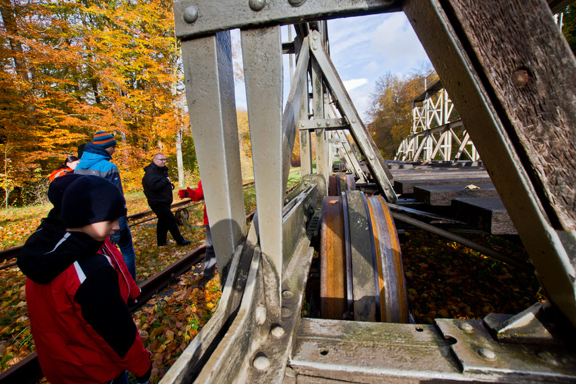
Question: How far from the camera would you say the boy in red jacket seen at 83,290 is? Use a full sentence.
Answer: The boy in red jacket seen at 83,290 sits 135 centimeters from the camera.

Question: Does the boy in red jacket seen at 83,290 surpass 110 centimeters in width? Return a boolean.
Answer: false

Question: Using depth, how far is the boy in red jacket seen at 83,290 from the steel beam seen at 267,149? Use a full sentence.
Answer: Measured in 3D, the distance from the boy in red jacket seen at 83,290 to the steel beam seen at 267,149 is 102 centimeters.

